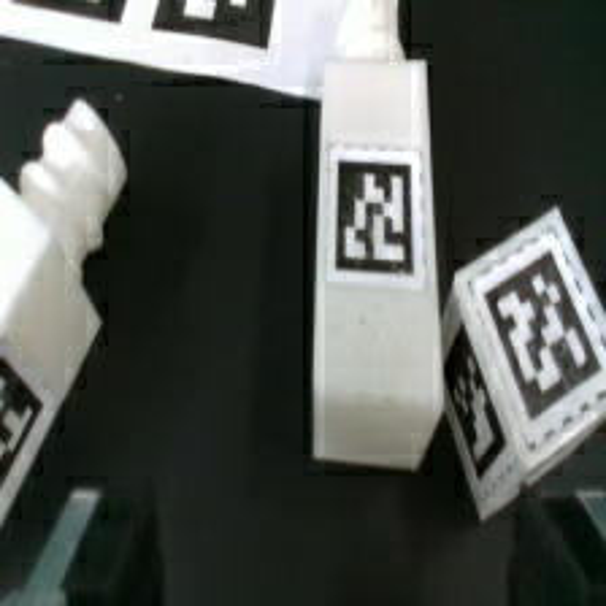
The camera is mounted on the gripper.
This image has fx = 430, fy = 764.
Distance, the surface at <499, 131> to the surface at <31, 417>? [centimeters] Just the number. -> 16.1
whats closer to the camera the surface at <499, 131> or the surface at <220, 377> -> surface at <220, 377>
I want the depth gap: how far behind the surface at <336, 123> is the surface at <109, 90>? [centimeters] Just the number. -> 4.2
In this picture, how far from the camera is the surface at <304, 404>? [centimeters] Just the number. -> 12.9
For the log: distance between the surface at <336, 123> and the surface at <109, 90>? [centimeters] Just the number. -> 9.5
